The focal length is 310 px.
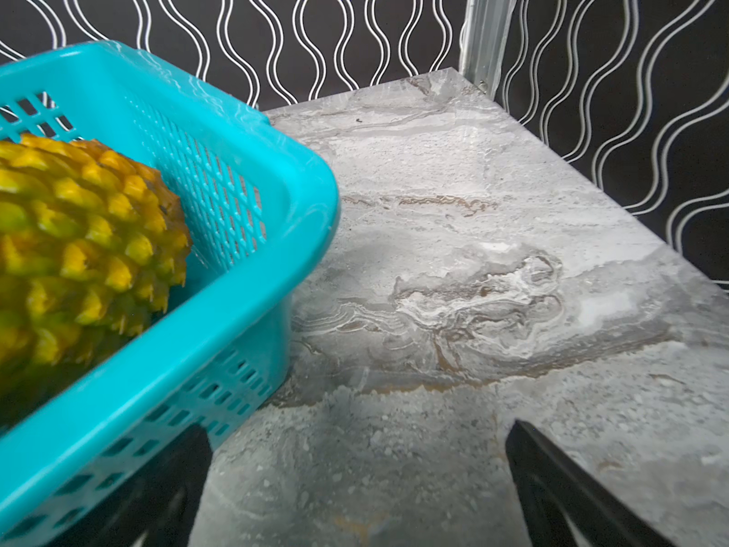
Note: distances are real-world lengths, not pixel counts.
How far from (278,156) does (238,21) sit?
342 mm

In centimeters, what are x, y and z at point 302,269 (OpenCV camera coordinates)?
(-1.9, -0.1, 9.1)

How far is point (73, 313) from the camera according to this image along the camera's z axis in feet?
0.384

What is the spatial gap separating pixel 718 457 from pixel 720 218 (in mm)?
131

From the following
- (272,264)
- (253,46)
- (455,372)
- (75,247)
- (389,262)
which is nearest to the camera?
(272,264)

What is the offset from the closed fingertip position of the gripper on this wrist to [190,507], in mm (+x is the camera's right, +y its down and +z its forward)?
(-49, 11, -10)

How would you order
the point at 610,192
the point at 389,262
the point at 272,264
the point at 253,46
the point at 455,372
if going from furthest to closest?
the point at 253,46, the point at 610,192, the point at 389,262, the point at 455,372, the point at 272,264

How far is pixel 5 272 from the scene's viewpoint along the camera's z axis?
10.3 cm

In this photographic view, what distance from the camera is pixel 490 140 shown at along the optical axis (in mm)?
308

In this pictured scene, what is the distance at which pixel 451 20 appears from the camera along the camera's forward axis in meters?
0.382

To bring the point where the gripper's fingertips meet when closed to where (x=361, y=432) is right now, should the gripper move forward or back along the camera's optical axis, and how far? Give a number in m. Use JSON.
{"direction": "forward", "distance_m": 0.053}

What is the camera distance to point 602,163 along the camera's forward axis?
0.816 ft

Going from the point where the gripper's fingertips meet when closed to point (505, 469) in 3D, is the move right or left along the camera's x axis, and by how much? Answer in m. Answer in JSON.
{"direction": "right", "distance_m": 0.061}

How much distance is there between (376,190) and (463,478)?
198 millimetres

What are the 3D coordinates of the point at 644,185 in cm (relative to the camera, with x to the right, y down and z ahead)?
(20.3, -6.0, 22.1)

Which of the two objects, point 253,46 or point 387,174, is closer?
point 387,174

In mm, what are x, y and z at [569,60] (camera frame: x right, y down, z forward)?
(177, -171, 261)

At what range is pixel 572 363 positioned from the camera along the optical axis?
0.536 ft

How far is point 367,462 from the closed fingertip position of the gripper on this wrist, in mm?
55

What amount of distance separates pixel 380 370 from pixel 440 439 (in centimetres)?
4.2

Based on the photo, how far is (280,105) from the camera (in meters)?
0.411

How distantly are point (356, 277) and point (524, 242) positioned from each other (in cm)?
12.3

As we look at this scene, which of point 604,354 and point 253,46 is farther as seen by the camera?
point 253,46

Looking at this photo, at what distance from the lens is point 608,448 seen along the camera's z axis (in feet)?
0.458

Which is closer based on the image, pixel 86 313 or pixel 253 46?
pixel 86 313

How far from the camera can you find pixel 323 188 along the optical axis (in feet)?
0.358

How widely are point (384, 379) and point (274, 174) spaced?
0.109 metres
